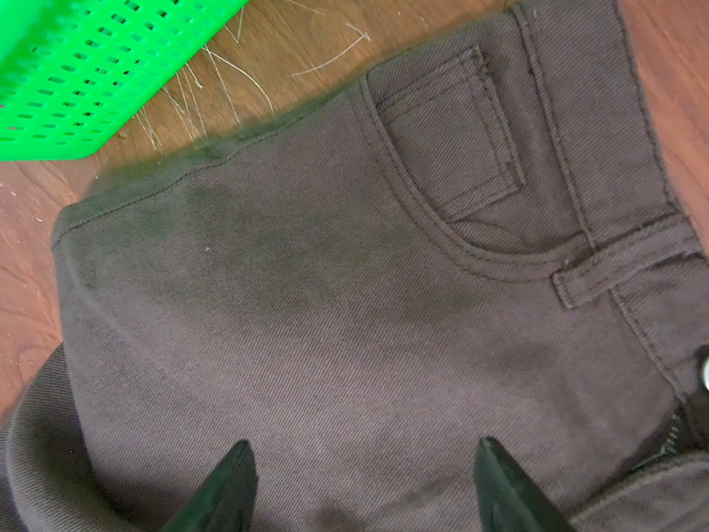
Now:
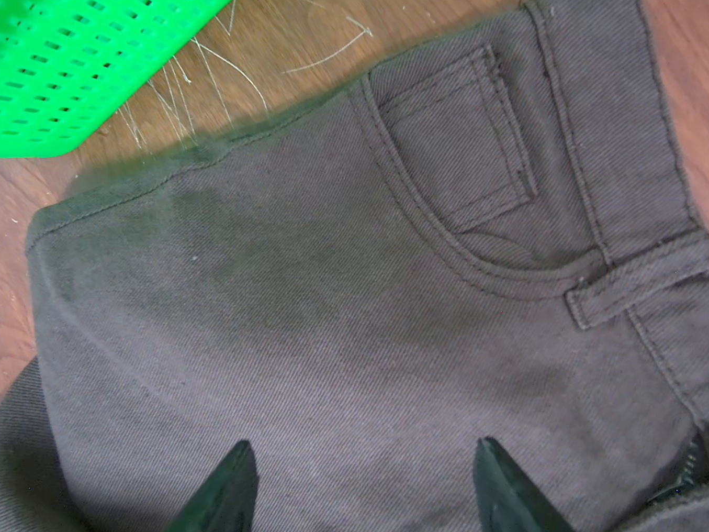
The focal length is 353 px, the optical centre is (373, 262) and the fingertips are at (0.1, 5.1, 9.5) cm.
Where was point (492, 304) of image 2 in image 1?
[483, 286]
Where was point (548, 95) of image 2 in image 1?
[533, 91]
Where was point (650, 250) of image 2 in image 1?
[631, 233]
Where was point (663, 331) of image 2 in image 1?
[644, 309]
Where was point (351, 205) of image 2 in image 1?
[352, 198]
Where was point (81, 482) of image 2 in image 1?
[104, 459]
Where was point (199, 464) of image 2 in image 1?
[211, 443]
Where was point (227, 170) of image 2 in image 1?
[236, 168]
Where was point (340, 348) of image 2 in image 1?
[342, 329]
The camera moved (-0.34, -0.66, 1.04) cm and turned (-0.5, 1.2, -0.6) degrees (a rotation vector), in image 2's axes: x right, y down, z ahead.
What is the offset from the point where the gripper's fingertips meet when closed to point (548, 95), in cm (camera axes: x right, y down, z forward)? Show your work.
Same point in image 1: (533, 91)
Lens distortion: small
With the camera's turn undone = (533, 91) rotated by (0.5, -1.2, 0.6) degrees = (527, 90)
Parallax in x = 527 - 548 = -21 px
Pixels from centre = 527 - 373 = 154 px
Depth = (focal length × move right - pixels from centre × move ahead) / parallax = (353 × (-0.34) - 154 × 1.04) / (-21) = (-120.02 - 160.16) / (-21) = -280.18 / (-21) = 13.3 cm
Right of the camera ≈ 6.6 cm
Down from the camera ≈ -5.9 cm
Offset = (right, down, depth) - fingertips = (6.6, -5.9, 13.3) - (0.1, 5.1, 9.5) = (6.5, -11.0, 3.8) cm
Would closing now pinch that exact spot? no
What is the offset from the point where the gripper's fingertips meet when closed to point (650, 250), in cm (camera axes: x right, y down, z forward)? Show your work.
Same point in image 1: (631, 233)
Lens distortion: small
With the camera's turn undone = (631, 233) rotated by (0.5, -1.2, 0.6) degrees = (620, 233)
Parallax in x = 620 - 650 = -30 px
Pixels from centre = 620 - 373 = 247 px
Depth = (focal length × move right - pixels from centre × move ahead) / parallax = (353 × (-0.34) - 247 × 1.04) / (-30) = (-120.02 - 256.88) / (-30) = -376.9 / (-30) = 12.6 cm
Right of the camera = (x - centre x) × depth / focal length = (650 - 373) × 12.6 / 353 = 9.9 cm
Down from the camera = (y - centre y) × depth / focal length = (250 - 262) × 12.6 / 353 = -0.4 cm
Offset = (right, down, depth) - fingertips = (9.9, -0.4, 12.6) - (0.1, 5.1, 9.5) = (9.8, -5.5, 3.1) cm
Would closing now pinch that exact spot? no
